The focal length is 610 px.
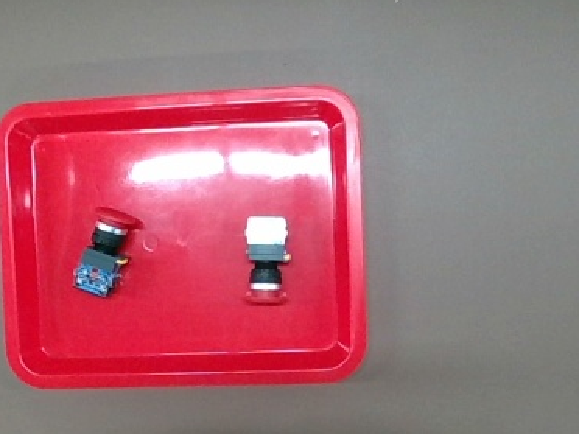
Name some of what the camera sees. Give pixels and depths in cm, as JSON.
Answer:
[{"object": "red tray", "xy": [184, 346], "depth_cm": 56.1}]

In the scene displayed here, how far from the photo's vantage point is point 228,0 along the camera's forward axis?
1.881 ft

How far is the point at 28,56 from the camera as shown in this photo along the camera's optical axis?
1.869 ft

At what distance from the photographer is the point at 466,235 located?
1.865ft

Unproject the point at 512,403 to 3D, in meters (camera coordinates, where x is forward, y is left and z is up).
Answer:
(0.562, -0.206, -0.174)

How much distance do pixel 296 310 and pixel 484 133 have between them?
0.772ft

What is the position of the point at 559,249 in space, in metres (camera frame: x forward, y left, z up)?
(0.568, -0.244, -0.031)

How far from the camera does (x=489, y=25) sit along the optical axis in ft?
1.888

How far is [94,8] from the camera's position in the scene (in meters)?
0.572

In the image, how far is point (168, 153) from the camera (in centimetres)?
56.8

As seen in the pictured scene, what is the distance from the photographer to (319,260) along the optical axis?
56.6 cm

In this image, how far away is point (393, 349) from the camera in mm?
564

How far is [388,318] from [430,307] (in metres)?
0.040

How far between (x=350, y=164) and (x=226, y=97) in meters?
0.125

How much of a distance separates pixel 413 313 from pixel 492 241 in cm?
9.7
